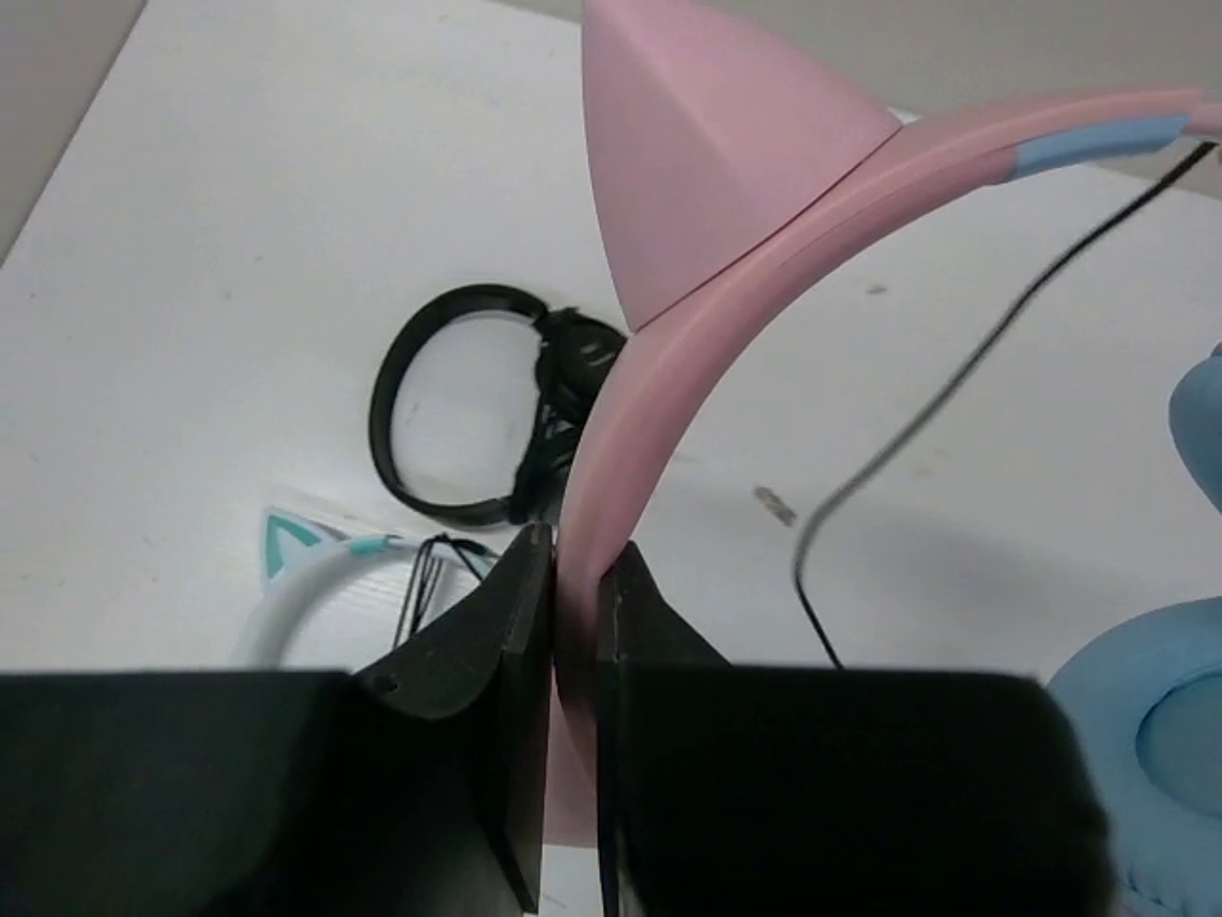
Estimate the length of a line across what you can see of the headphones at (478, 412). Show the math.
Actual size ~ 14.9 cm
Endpoints: (435, 519), (527, 293)
Size in pixels = sqrt((527 - 435)**2 + (519 - 293)**2) = 244 px
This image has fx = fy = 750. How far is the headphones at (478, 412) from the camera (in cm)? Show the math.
Depth = focal length * actual size / size in pixels = 750 * 14.9 / 244 = 45.8 cm
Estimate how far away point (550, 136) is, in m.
0.531
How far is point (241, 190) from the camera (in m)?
0.518
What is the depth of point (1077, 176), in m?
0.531
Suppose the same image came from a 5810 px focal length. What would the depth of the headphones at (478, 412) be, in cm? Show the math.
Depth = focal length * actual size / size in pixels = 5810 * 14.9 / 244 = 354.8 cm
